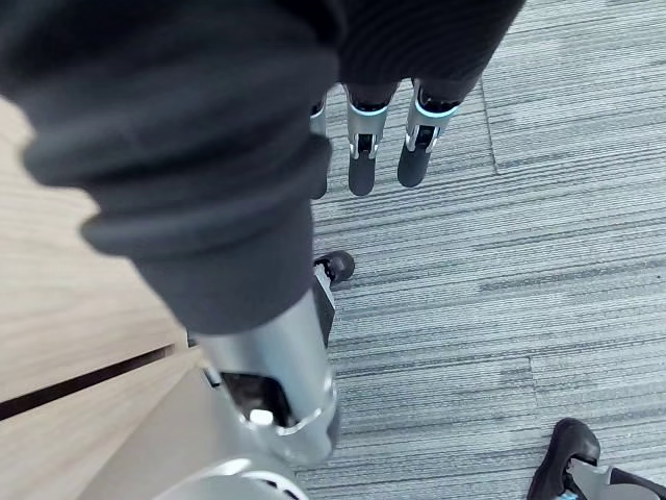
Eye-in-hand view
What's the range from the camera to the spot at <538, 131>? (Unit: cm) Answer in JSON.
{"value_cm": 53.8}
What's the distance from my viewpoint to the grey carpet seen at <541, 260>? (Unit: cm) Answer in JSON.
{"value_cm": 52.8}
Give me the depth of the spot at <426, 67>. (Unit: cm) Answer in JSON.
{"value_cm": 8.3}
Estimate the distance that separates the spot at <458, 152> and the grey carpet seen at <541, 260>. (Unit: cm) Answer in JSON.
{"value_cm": 23.1}
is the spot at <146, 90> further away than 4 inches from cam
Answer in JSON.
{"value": false}
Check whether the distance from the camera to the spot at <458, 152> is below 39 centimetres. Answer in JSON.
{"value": false}
